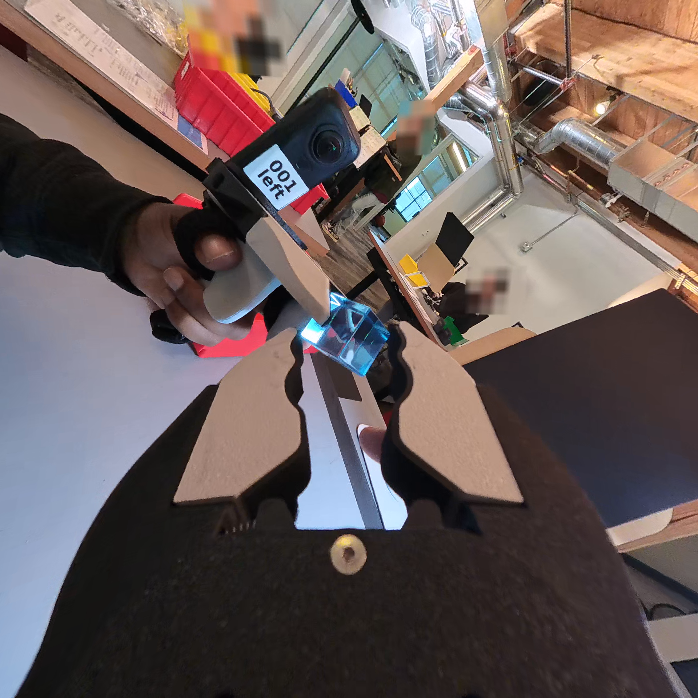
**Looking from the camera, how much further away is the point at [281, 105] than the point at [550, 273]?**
0.658 m

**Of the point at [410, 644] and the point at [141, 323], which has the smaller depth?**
The point at [410, 644]

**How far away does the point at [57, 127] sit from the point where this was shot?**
0.428 m

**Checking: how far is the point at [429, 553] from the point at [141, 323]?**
0.408 m

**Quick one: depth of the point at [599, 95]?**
3.415 m

